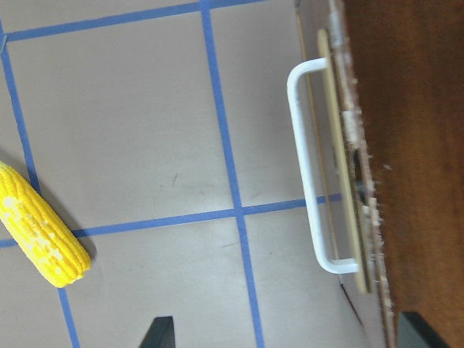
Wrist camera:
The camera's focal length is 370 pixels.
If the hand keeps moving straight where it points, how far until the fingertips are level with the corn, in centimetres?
about 25.8 cm

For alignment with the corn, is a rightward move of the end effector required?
no

